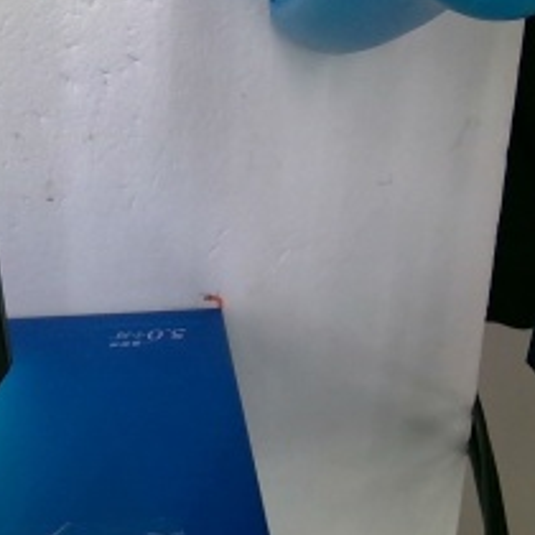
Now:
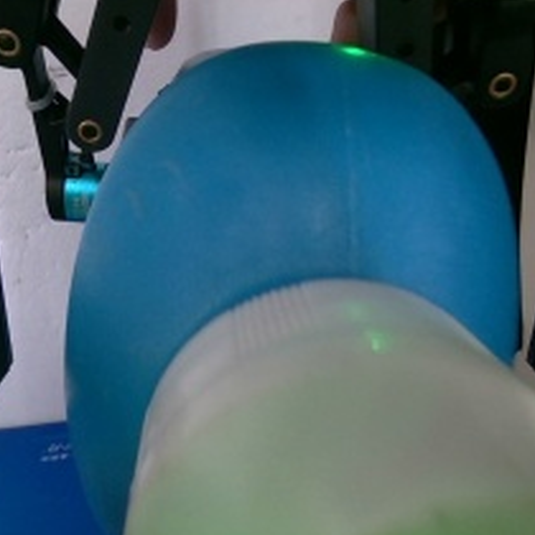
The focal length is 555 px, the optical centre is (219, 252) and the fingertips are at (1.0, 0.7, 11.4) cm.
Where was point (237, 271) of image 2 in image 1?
out of view
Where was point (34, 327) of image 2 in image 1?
[104, 196]
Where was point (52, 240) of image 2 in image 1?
[135, 90]
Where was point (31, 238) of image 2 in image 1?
[111, 84]
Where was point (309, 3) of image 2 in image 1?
out of view
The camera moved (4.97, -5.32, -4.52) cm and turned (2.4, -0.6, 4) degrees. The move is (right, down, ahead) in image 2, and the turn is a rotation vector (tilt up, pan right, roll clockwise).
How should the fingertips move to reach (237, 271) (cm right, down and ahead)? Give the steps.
Same point in image 1: out of view, so can't triangulate
Depth by eye: about 7.0 cm
Right of the camera = (x - centre x) * depth / focal length = (237 - 219) * 7.0 / 555 = 0.2 cm
Down from the camera = (y - centre y) * depth / focal length = (271 - 252) * 7.0 / 555 = 0.2 cm
From the fingertips = (right, down, depth) - fingertips = (0.2, 0.2, 7.0) - (1.0, 0.7, 11.4) = (-0.8, -0.5, -4.4) cm
Would closing now pinch that exact spot? maybe
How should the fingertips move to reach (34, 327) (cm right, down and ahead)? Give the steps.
Same point in image 1: (104, 196)
Lens distortion: small
Corrected for the turn = (104, 196) rotated by (-2.4, 0.6, -4) degrees = (108, 227)
Disparity in y = 227 - 327 = -100 px
Pixels from centre = 227 - 252 = -25 px
Depth = (focal length * move down - pixels from centre * move ahead) / disparity = (555 * (-5.32) - (-25) * (-4.52)) / (-100) = (-2952.6 - 113) / (-100) = -3065.6 / (-100) = 30.7 cm
Right of the camera = (x - centre x) * depth / focal length = (34 - 219) * 30.7 / 555 = -10.2 cm
Down from the camera = (y - centre y) * depth / focal length = (327 - 252) * 30.7 / 555 = 4.1 cm
From the fingertips = (right, down, depth) - fingertips = (-10.2, 4.1, 30.7) - (1.0, 0.7, 11.4) = (-11.2, 3.4, 19.3) cm
Would closing now pinch that exact spot? no
